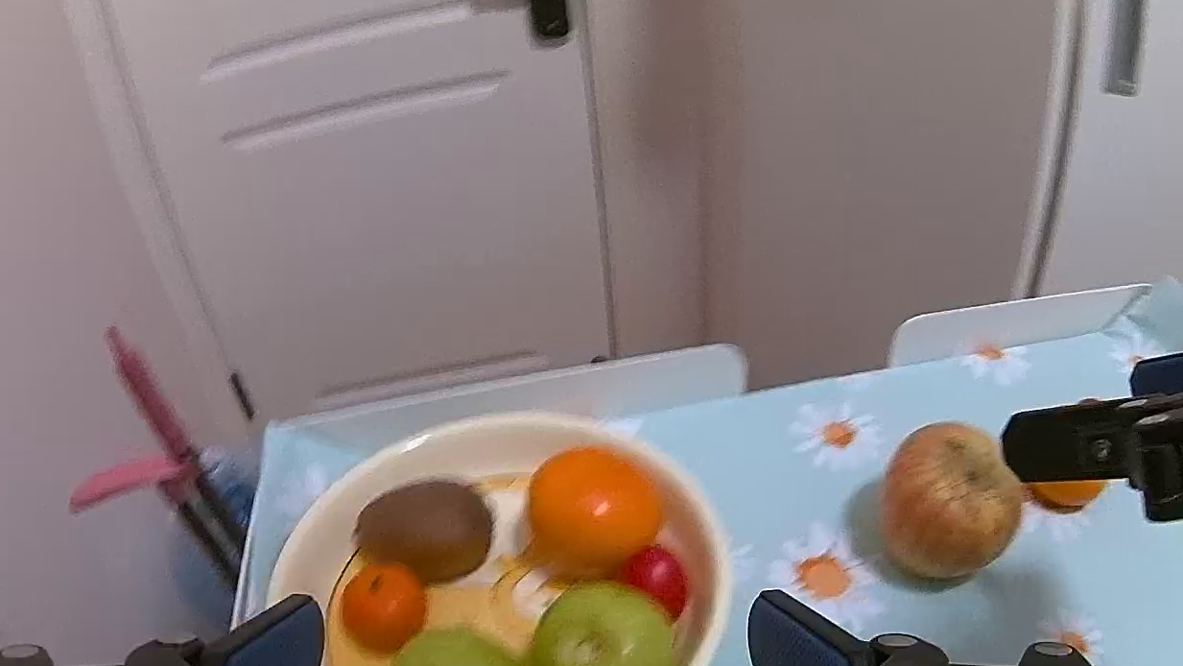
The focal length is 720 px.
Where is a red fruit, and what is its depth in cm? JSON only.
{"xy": [656, 579], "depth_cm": 28.4}
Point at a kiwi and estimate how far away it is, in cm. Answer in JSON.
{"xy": [428, 529], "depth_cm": 31.8}
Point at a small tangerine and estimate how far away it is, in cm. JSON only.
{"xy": [383, 606], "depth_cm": 29.3}
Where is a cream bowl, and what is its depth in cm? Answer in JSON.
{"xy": [699, 505], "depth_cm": 31.2}
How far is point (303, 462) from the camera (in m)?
0.367
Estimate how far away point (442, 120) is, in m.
1.092
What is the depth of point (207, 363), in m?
1.305
